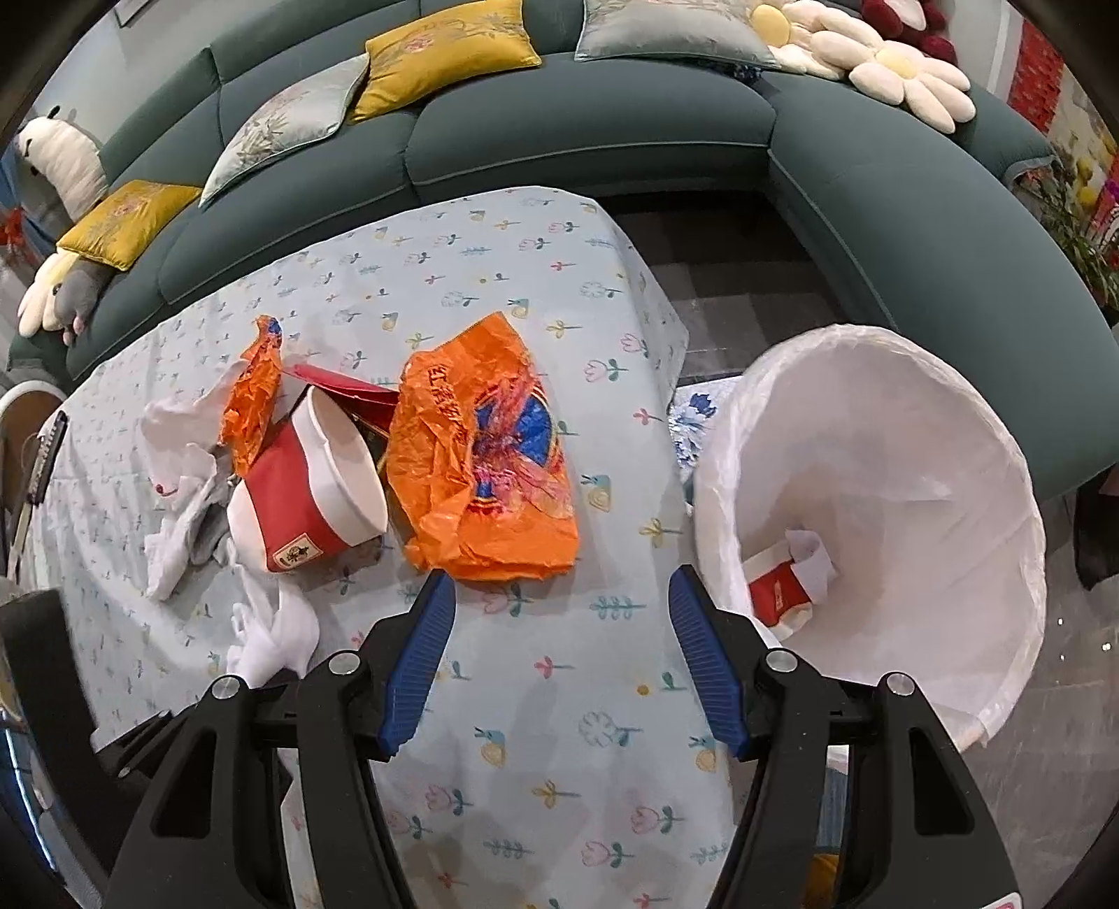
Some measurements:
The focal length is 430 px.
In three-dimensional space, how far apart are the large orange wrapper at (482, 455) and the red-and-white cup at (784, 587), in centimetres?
Around 30.4 cm
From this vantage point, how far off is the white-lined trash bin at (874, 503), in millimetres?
Around 308 mm
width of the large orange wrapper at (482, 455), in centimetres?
Around 9.0 cm
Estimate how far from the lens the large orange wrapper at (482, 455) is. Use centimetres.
Around 22.2 cm
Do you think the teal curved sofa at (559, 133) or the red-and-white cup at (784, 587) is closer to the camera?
The red-and-white cup
